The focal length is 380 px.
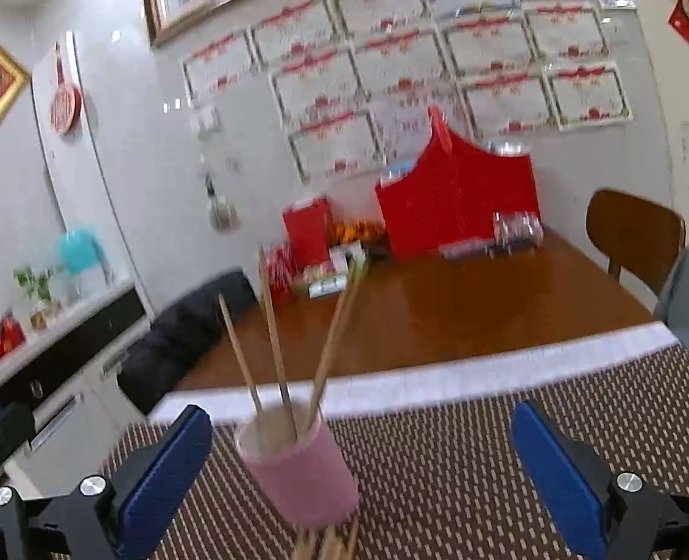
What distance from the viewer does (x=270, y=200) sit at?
1220mm

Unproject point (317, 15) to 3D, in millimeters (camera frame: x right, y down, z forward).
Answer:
(-93, -830, 966)

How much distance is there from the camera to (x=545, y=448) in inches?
3.19

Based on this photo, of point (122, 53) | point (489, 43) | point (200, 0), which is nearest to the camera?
point (489, 43)

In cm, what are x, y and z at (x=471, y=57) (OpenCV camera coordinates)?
(36.6, -66.8, 93.4)

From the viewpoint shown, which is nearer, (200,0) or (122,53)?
(200,0)

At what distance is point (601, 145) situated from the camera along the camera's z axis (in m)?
0.930

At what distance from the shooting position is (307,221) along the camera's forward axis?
3.517 ft

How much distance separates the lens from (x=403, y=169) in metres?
1.099

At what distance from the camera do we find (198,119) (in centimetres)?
116.0

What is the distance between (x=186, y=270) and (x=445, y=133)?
1069 millimetres

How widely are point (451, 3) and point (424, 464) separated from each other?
1.181 m

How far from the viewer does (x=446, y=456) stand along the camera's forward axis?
0.341 meters

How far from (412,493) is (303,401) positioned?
13.7cm

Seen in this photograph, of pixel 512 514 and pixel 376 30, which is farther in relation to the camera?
pixel 376 30

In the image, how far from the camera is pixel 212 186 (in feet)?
4.076

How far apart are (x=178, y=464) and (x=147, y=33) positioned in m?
1.562

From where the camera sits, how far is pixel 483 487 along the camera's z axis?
287mm

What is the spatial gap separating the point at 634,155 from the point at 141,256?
1.884 m

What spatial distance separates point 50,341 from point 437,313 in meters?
1.223

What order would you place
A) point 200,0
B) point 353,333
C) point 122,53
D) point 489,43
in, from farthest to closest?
point 122,53
point 200,0
point 489,43
point 353,333

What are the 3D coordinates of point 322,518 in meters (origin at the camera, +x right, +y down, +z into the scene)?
(-0.022, 0.215, 0.291)

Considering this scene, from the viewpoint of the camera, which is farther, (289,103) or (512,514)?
(289,103)
